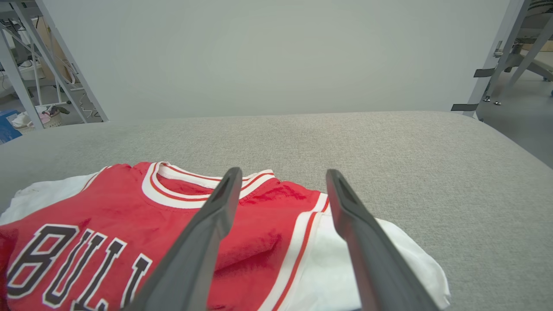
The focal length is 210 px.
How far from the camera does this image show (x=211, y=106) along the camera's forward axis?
67.5 cm

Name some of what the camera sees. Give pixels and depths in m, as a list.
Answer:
- pale wall [276, 52]: 0.549 m

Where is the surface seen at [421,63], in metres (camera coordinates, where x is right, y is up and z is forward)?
(0.362, 0.227, 0.516)

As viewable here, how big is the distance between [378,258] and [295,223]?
0.104 meters

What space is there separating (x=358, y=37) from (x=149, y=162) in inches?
20.46

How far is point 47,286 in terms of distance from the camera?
15.6cm

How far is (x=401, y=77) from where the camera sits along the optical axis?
54.1cm

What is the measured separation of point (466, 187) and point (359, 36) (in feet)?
1.370

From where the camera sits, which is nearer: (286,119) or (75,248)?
(75,248)

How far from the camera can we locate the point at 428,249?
0.588 ft

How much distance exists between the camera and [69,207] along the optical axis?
0.646 ft

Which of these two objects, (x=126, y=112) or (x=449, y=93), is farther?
(x=126, y=112)

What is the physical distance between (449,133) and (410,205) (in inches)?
7.94

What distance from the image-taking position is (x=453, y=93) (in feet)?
1.800

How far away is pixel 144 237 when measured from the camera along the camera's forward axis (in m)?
0.172

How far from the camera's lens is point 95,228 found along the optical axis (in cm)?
17.9

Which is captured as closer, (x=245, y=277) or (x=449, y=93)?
(x=245, y=277)

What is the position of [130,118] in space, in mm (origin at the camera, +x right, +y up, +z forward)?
(-532, 133, 764)
